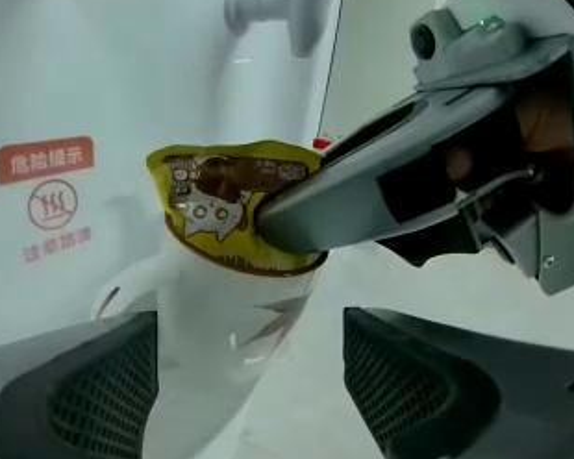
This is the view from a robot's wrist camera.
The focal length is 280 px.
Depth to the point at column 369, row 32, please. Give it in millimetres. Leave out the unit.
1093
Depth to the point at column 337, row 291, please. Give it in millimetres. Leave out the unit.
1111
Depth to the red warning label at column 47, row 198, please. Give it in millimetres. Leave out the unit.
83
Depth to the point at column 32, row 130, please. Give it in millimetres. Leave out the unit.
68
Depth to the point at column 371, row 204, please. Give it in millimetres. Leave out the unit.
105
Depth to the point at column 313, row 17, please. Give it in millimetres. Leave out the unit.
118
